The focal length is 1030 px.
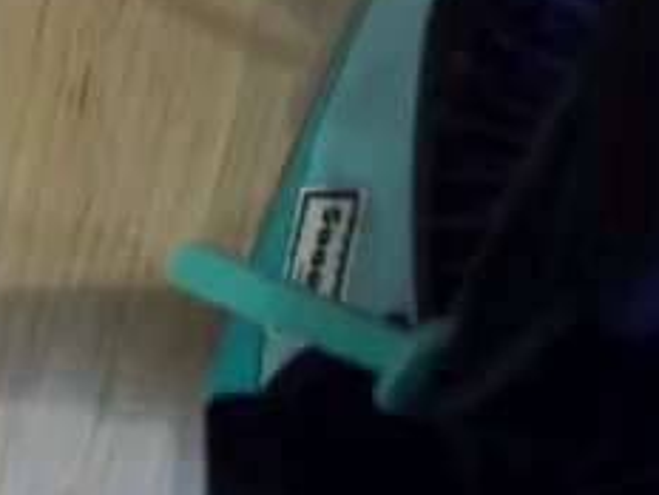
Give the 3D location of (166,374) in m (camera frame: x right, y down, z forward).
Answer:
(-0.043, 0.033, 0.265)

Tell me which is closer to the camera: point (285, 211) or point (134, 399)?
point (285, 211)

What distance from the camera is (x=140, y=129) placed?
0.899 ft

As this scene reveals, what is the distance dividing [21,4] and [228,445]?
16.9 cm

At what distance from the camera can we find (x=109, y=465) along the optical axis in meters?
0.260

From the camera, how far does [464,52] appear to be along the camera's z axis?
17.6 cm

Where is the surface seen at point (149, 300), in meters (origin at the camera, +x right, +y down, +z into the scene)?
(-0.047, 0.014, 0.268)

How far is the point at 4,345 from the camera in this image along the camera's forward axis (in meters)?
0.262

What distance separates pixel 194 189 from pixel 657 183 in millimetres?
195

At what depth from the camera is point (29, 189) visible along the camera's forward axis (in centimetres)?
26.9

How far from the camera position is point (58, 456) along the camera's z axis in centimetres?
25.9

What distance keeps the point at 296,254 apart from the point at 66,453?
0.094 metres

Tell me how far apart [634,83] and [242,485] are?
0.268 ft

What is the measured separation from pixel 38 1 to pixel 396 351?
169mm

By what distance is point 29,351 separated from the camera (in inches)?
10.33

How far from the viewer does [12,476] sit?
0.257 meters

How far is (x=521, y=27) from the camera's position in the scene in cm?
17.0

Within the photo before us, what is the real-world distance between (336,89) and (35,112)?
0.095 meters

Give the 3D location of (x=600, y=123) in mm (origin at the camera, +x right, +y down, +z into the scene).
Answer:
(23, -11, 96)
